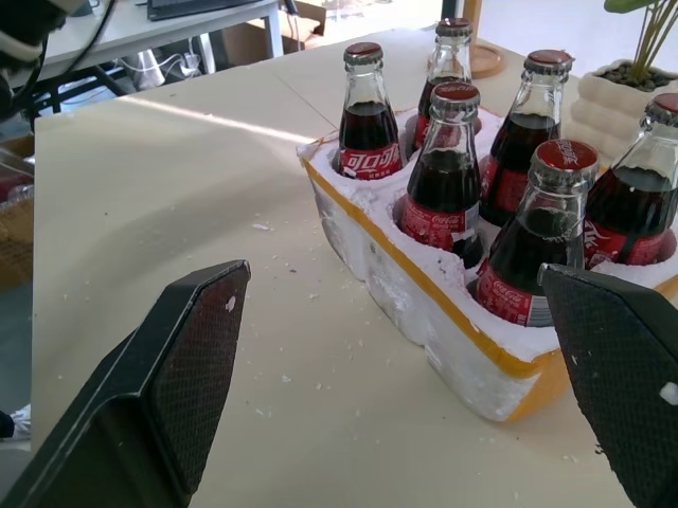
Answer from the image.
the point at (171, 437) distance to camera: 2.4 in
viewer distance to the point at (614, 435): 2.9 in
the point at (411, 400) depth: 11.6 in
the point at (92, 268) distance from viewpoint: 16.5 in
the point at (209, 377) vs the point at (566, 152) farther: the point at (566, 152)
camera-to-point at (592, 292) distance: 3.1 in
